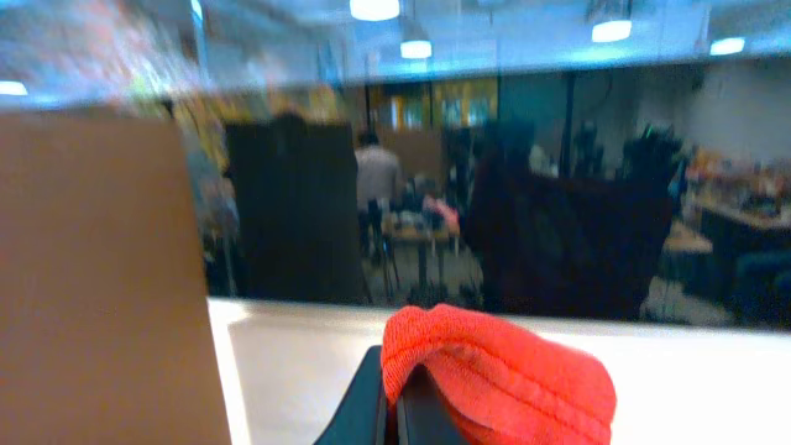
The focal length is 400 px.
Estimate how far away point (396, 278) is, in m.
0.821
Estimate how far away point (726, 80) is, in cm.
61.3
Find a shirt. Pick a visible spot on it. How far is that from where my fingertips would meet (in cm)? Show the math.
Where the fingertips would meet: pixel (392, 365), depth ≈ 9.5 cm
Shirt: pixel (377, 161), depth ≈ 79.3 cm
Ahead = object depth - fingertip depth = 79.3 - 9.5 = 69.8 cm
Right of the fingertips ≈ -3.6 cm
Down from the fingertips ≈ -15.6 cm
Straight-line distance = √(ahead² + right² + down²) = √(69.8² + (-3.6)² + (-15.6)²) = 71.6 cm
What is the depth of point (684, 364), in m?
0.636
